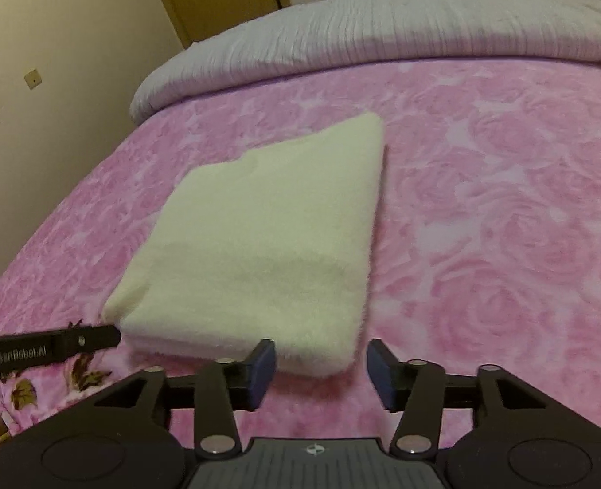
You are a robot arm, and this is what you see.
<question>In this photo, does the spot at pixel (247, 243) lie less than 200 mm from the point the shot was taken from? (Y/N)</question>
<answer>N.</answer>
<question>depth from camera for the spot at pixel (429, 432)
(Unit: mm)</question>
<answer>57</answer>
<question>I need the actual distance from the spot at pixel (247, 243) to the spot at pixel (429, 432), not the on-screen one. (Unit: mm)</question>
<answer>212</answer>
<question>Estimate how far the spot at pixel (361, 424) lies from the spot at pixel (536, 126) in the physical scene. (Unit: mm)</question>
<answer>450</answer>
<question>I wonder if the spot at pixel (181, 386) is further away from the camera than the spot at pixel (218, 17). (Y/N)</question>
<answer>N.</answer>
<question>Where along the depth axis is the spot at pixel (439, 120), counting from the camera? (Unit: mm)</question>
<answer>431</answer>
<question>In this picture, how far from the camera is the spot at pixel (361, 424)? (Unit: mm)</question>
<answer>187</answer>
